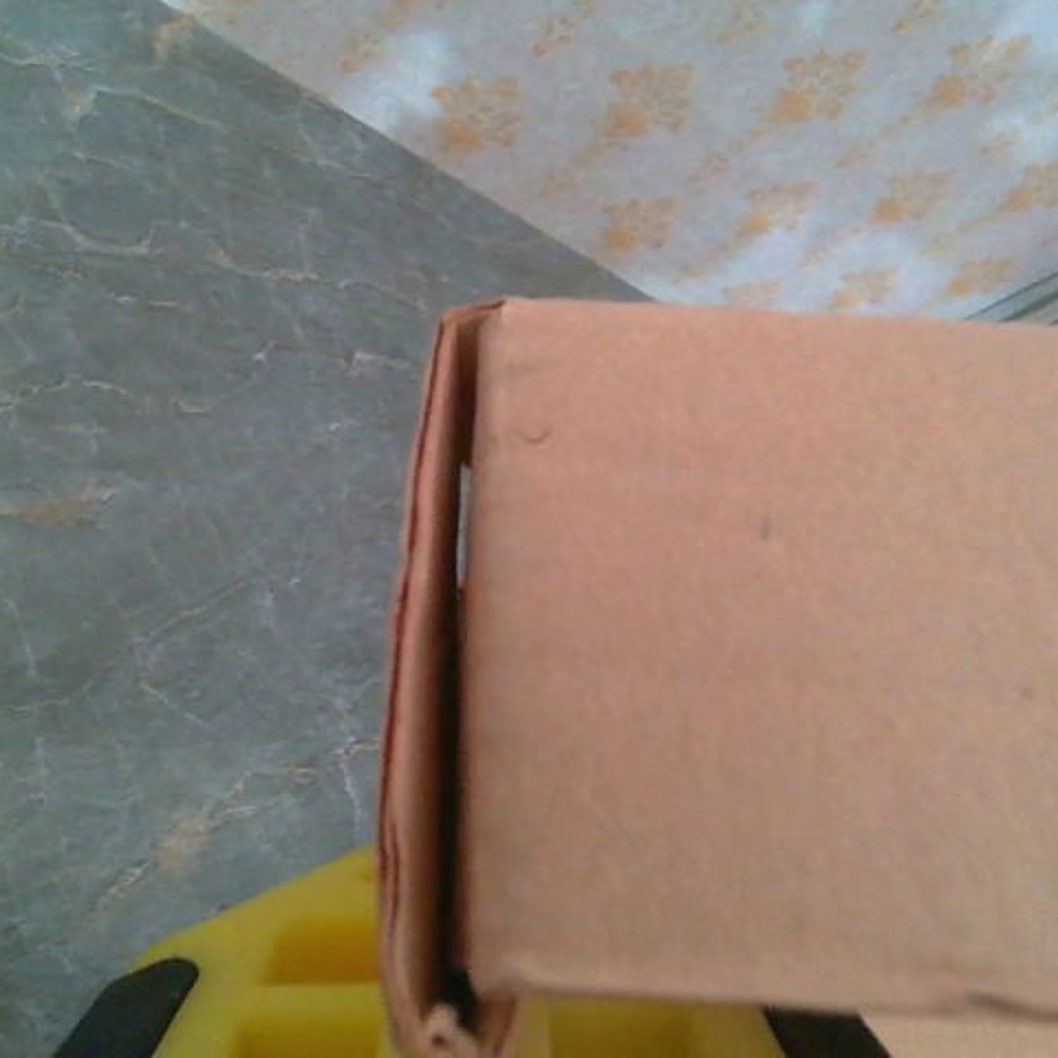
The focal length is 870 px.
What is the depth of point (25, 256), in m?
0.274
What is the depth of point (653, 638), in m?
0.047
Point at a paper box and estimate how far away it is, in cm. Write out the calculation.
Location: (783, 710)
Edge pixels: (775, 314), (775, 1003)
Size in the image = 1003 - 314 = 689 px
Physical size ≈ 3.8 cm
Depth = focal length * physical size / size in the image = 870 * 3.8 / 689 = 4.8 cm
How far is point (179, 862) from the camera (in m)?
0.235
